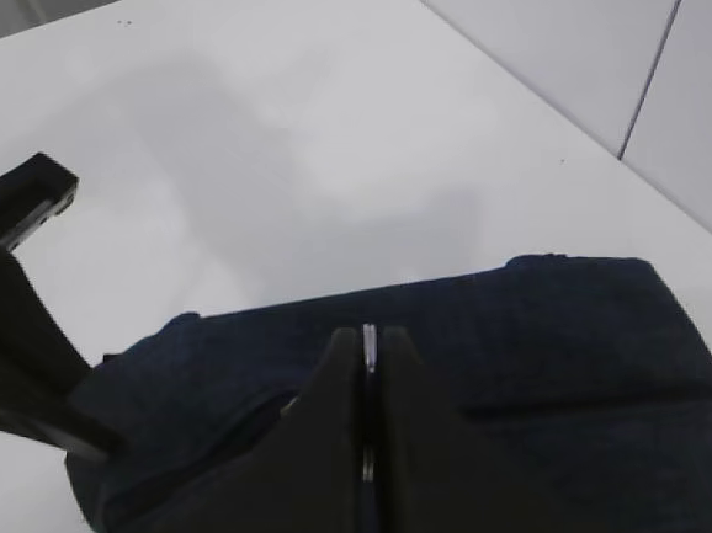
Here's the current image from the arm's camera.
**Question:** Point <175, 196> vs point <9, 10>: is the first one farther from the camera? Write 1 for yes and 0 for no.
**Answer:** 0

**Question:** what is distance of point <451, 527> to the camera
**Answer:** roughly 6.1 cm

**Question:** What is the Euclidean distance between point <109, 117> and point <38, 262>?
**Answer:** roughly 17.2 cm

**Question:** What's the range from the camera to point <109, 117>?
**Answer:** roughly 57.7 cm

